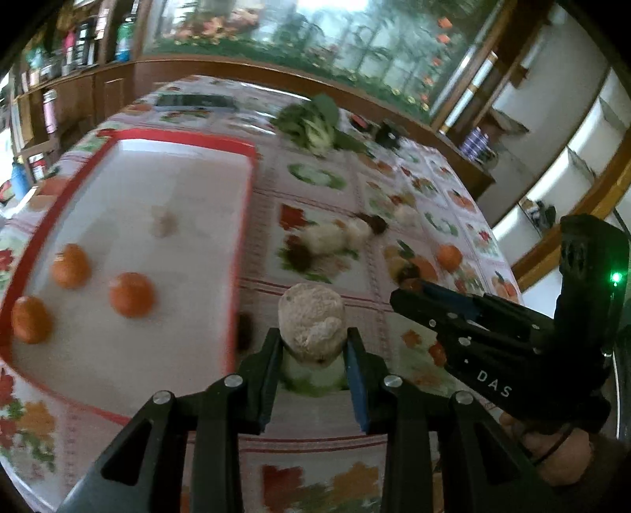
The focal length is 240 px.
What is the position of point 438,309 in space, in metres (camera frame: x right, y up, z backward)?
(0.078, -0.023, -0.134)

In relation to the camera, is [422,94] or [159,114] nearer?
[159,114]

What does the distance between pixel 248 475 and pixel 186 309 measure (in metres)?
0.122

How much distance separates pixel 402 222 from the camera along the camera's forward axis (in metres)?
0.318

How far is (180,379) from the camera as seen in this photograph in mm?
129

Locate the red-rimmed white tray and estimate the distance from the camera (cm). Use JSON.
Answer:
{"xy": [245, 205], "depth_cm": 19.7}

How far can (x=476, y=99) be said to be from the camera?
3.253 ft

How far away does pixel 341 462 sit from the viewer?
131 millimetres

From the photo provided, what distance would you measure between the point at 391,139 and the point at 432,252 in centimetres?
32.3

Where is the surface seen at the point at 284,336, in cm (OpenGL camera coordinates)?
(-1.3, -3.0, -10.8)

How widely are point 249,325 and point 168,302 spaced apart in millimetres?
63

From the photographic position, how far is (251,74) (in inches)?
33.60

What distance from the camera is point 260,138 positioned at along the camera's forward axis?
0.327m

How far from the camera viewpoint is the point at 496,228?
110.9 cm

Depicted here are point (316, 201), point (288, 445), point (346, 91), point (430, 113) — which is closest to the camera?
point (288, 445)

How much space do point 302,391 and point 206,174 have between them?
0.239 m

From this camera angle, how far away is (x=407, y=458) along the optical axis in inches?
1.68

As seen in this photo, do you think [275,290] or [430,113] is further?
[430,113]
